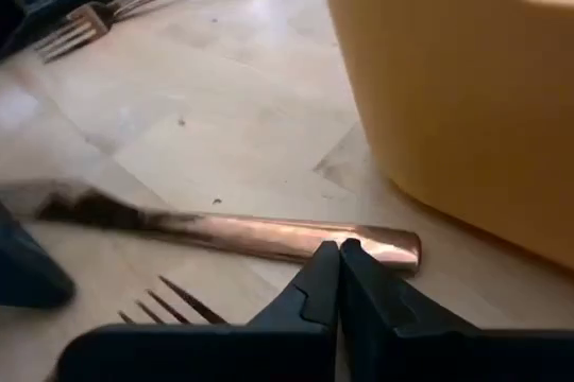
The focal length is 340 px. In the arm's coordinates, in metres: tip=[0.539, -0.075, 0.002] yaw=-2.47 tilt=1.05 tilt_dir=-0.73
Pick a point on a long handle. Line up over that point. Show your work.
Long handle: pixel (252, 236)
Where the gripper would land: (344, 264)
Gap right in the image ≈ -0.032 m
Gap up in the image ≈ 0.014 m
Image right, in the arm's axes = (cos(yaw), sin(yaw)) = (cos(-2.47), sin(-2.47)) = (-0.783, -0.622)
Image up, in the arm's axes = (-sin(yaw), cos(yaw)) = (0.622, -0.783)
Move = gap right × image right + gap up × image up = -0.032 × (-0.783, -0.622) + 0.014 × (0.622, -0.783) = (0.034, 0.009) m
Target = tip + move = (0.539, -0.075) + (0.034, 0.009) = (0.573, -0.066) m
Distance to move = √(0.034² + 0.009²) = 0.035 m
Lined up before moving (within 0.02 m)? 0.035 ≥ 0.02, so no
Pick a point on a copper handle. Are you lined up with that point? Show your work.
Copper handle: pixel (389, 246)
Where the gripper would land: (344, 264)
Gap right in the image ≈ 0.016 m
Gap up in the image ≈ 0.003 m
Image right, in the arm's axes = (cos(yaw), sin(yaw)) = (cos(-2.47), sin(-2.47)) = (-0.783, -0.622)
Image up, in the arm's axes = (-sin(yaw), cos(yaw)) = (0.622, -0.783)
Move = gap right × image right + gap up × image up = 0.016 × (-0.783, -0.622) + 0.003 × (0.622, -0.783) = (-0.011, -0.012) m
Target = tip + move = (0.539, -0.075) + (-0.011, -0.012) = (0.528, -0.087) m
Distance to move = √((-0.011)² + (-0.012)²) = 0.016 m
Lined up (within 0.02 m)? 0.016 < 0.02, so yes
